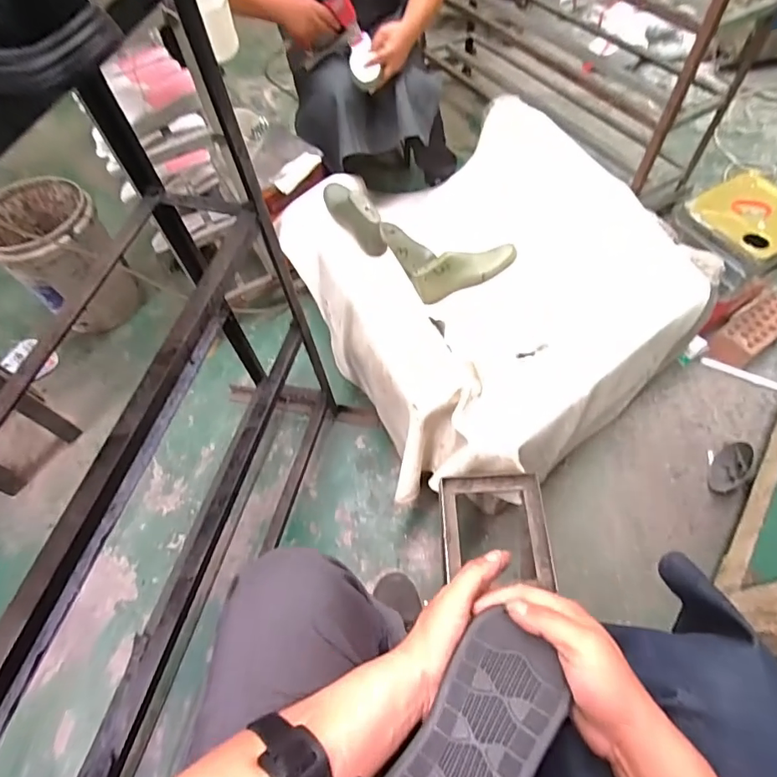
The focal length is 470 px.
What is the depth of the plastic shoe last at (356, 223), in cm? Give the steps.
Edges: (328, 184), (387, 247)
True size: about 21.0 cm
Size in pixels = sqrt((387 - 328)^2 + (247 - 184)^2) = 86 px
Distance from the camera = focal length * true size / size in pixels = 470 * 21.0 / 86 = 114.8 cm
